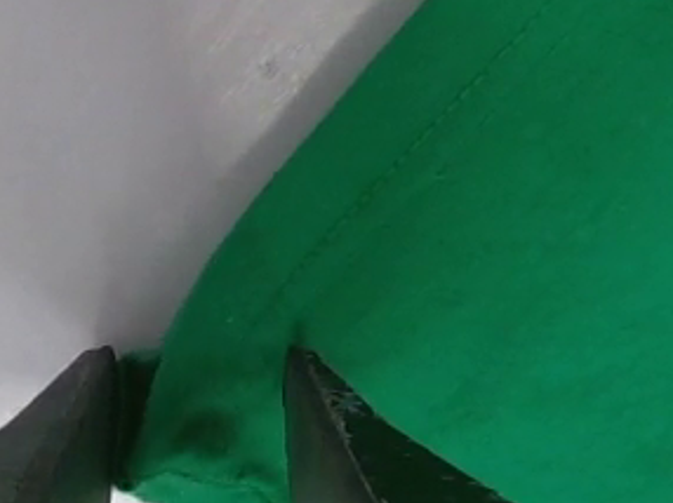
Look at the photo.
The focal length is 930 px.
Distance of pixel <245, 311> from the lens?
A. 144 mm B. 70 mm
A
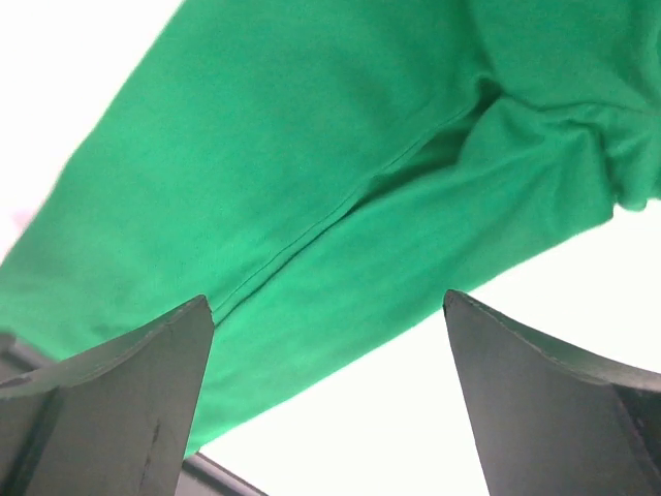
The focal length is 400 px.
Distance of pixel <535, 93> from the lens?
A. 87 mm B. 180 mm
B
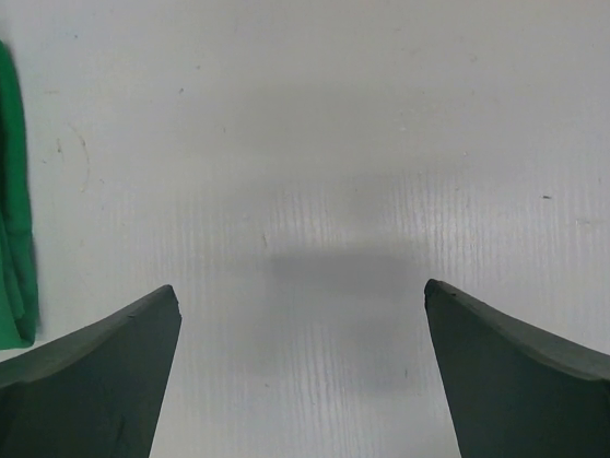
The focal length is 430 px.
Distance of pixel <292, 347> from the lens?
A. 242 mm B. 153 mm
A
